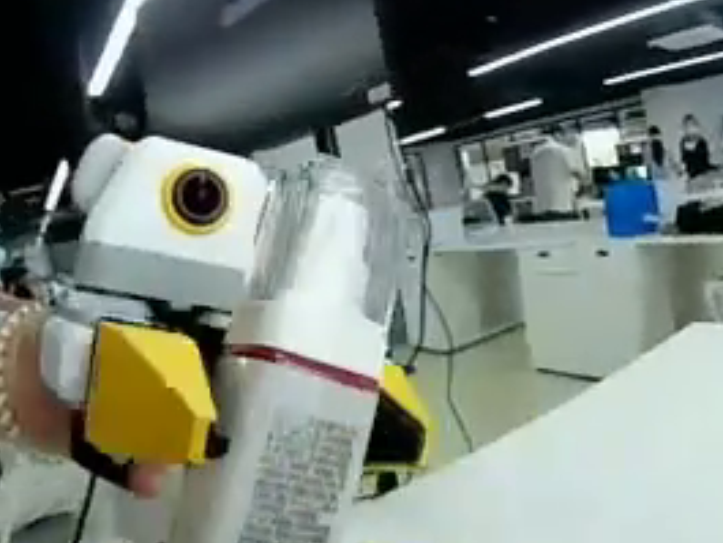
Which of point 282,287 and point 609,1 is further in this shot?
point 609,1

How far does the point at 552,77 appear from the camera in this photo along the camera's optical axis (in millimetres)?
5702

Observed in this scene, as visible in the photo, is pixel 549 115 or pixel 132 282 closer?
pixel 132 282

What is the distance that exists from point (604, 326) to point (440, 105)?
3525 mm

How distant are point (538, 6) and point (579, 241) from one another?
2.71 m

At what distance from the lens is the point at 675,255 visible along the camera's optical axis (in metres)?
2.66

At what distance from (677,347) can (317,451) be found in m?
1.07

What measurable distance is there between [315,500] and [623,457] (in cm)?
64.4

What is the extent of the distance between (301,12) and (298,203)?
591mm

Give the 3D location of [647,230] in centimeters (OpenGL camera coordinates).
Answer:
(145.6, 21.6, -265.3)

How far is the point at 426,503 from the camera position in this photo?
0.62 m

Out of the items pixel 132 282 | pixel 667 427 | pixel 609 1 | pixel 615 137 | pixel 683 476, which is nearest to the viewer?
pixel 132 282

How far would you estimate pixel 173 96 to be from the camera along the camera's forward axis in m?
0.91

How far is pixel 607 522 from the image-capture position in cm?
49.9

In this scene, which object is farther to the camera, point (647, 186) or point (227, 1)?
point (647, 186)

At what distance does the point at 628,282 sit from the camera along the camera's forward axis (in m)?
2.57

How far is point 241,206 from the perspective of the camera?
0.21m

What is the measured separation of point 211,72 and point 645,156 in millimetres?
5816

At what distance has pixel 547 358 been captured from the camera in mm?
3086

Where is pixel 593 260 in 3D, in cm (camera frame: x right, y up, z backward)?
(116.5, 6.4, -272.1)

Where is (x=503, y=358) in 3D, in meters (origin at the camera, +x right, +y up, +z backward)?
(0.916, -0.540, -3.583)

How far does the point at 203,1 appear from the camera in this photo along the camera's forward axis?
77.8 centimetres

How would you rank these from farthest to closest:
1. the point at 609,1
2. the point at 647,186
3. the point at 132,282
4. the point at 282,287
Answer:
the point at 609,1
the point at 647,186
the point at 132,282
the point at 282,287
